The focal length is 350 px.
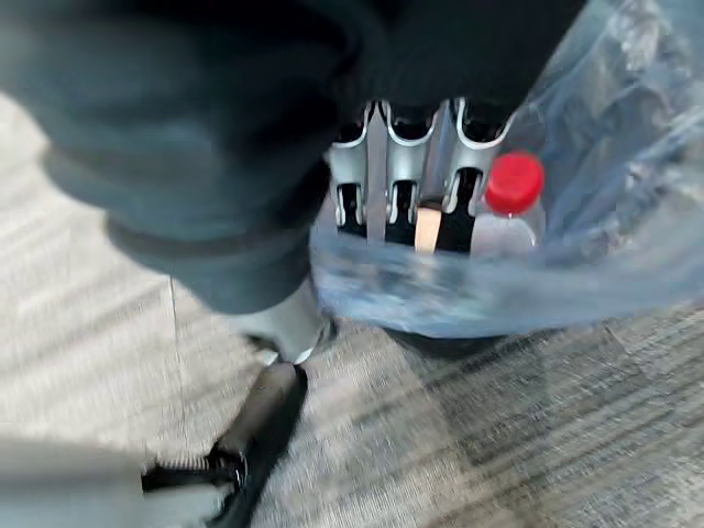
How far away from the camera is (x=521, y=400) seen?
468mm

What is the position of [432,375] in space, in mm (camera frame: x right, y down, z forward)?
(142, 141, 512)

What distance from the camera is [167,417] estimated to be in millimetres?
588

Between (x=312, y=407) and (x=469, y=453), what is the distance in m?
0.229

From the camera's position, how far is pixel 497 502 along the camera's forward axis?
1.438 feet

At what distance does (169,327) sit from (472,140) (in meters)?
0.676

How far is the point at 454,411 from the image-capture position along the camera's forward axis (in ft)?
1.602

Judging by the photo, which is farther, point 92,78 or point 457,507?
point 457,507

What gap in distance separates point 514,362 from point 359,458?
25.6 centimetres

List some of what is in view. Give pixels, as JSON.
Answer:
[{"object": "red cap", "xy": [514, 180]}]

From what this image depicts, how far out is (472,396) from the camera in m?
0.488

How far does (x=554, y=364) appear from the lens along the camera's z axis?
469 mm

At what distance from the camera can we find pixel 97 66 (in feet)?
0.269

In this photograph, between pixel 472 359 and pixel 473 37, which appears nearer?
pixel 473 37

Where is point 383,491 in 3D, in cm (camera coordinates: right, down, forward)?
(6.4, 28.8, 47.6)

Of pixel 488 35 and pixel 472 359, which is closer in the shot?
pixel 488 35

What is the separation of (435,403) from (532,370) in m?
0.139

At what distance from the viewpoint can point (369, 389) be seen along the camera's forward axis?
0.530 metres
